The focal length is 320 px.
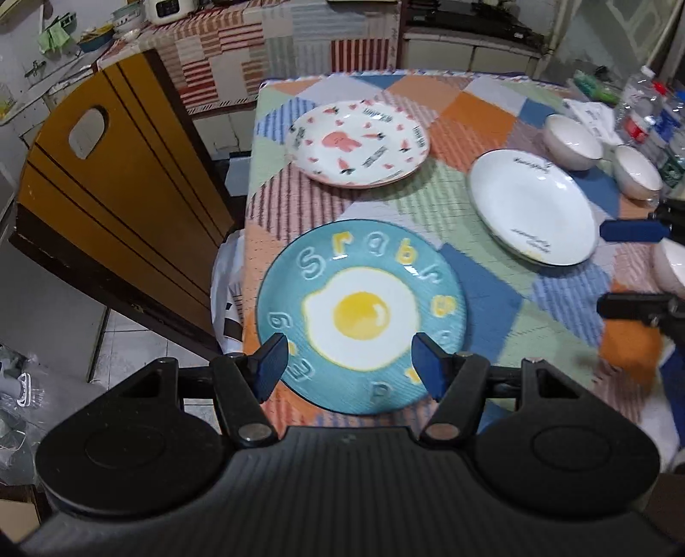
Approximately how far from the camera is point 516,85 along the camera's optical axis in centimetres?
57.6

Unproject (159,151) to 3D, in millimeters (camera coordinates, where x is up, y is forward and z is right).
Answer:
(190, 437, -309)

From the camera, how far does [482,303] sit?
320mm

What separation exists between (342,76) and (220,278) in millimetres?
486

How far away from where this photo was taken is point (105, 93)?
30.4 centimetres

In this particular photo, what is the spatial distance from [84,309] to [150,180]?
107.7 cm

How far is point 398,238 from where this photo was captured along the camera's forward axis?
13.02 inches

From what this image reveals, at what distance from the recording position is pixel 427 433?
0.202ft

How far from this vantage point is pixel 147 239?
411 millimetres

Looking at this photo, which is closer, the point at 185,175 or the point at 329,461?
the point at 329,461

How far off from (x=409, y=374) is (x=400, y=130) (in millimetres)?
342

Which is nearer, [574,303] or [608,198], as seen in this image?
[574,303]

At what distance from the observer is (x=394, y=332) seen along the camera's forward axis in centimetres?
29.8

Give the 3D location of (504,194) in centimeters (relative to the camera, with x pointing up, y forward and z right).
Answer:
(9.3, 37.2, 20.4)

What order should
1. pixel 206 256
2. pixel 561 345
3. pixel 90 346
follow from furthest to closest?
pixel 90 346
pixel 206 256
pixel 561 345

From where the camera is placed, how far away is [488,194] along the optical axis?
367 mm

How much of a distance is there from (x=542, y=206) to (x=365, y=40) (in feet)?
3.616
